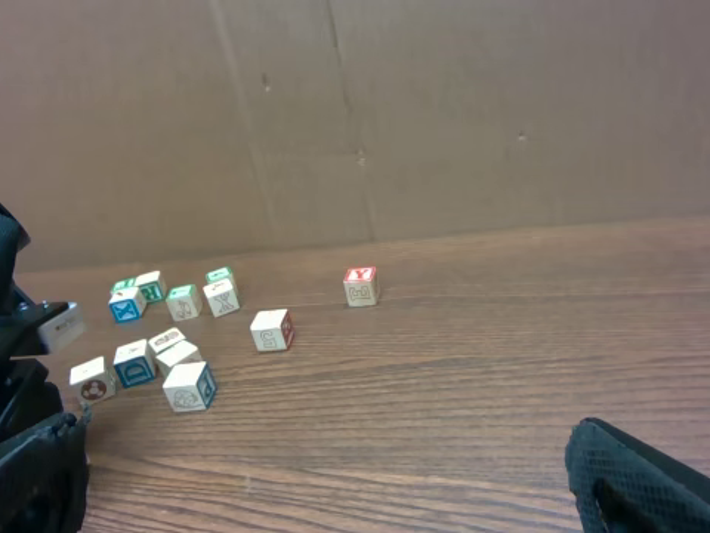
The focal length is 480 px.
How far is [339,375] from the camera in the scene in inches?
16.12

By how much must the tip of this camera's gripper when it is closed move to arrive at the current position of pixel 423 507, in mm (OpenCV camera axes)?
(44, 108, 190)

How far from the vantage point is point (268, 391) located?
40.9 cm

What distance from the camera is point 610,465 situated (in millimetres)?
83

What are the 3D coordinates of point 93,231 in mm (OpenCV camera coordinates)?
(-441, -59, 791)

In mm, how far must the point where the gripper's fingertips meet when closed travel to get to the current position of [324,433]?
273

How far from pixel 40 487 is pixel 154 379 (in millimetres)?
406

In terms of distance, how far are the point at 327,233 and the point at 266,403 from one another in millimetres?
320

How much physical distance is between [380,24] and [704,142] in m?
0.37

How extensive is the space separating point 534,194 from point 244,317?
1.213ft

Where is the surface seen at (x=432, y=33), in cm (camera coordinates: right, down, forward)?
(8.4, -25.5, 52.4)

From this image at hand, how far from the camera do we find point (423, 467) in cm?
31.0

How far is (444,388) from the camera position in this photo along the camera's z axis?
37.1cm

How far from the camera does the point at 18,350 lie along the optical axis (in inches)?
12.35

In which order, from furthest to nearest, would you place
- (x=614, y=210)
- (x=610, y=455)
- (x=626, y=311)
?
(x=614, y=210), (x=626, y=311), (x=610, y=455)

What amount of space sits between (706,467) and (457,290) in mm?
256

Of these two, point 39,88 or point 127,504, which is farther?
point 39,88

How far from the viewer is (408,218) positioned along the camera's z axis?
632mm

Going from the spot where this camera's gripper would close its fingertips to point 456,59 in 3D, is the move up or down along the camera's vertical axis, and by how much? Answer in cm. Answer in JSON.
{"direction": "up", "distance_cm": 26.2}

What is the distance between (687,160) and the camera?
1.721 ft

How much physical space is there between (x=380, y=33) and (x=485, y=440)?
437 millimetres

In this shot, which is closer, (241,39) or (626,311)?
(626,311)

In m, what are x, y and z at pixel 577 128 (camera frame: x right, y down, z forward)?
(0.246, -0.153, 0.536)

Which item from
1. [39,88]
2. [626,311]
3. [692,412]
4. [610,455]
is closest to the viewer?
[610,455]

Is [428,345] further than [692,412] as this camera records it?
Yes

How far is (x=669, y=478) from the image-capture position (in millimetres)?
70

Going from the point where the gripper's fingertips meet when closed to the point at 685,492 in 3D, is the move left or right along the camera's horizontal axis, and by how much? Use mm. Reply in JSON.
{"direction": "right", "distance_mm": 49}
